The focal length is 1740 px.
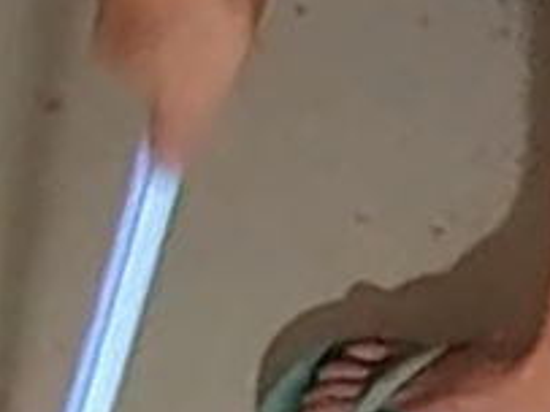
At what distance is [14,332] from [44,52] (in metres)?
0.295

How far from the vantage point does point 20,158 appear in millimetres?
1324

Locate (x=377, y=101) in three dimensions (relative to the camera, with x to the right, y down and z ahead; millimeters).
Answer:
(79, -80, 1326)

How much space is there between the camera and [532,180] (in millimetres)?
1217

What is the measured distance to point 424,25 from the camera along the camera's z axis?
1.334m

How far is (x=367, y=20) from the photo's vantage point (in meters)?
1.324

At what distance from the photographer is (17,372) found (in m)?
1.133

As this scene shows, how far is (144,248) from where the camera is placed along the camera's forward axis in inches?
28.18

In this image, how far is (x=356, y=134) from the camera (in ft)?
4.343

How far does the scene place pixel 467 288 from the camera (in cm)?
116.1

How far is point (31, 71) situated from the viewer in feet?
4.455

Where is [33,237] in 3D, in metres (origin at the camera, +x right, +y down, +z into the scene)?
(-0.169, 0.022, 1.229)

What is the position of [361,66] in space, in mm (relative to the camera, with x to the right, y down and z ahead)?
(66, -107, 1325)
